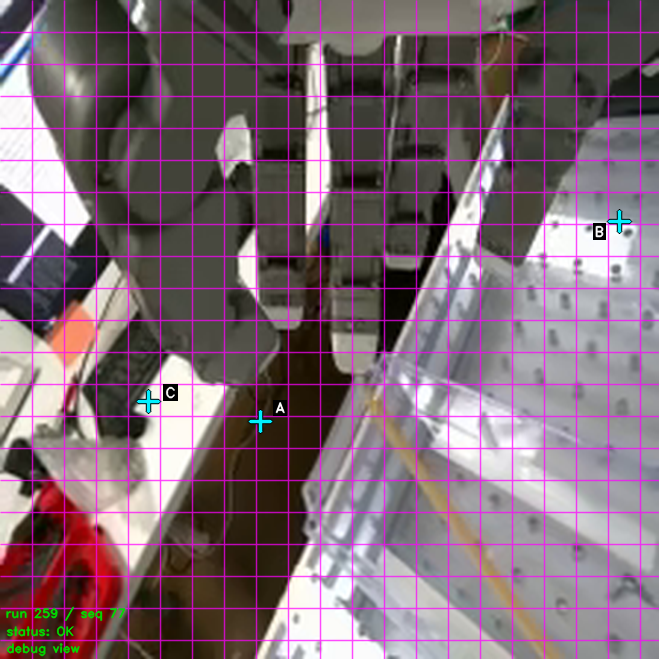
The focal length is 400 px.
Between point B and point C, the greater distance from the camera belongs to point C.
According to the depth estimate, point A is 154.0 centimeters from the camera.
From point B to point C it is 64.7 centimeters.
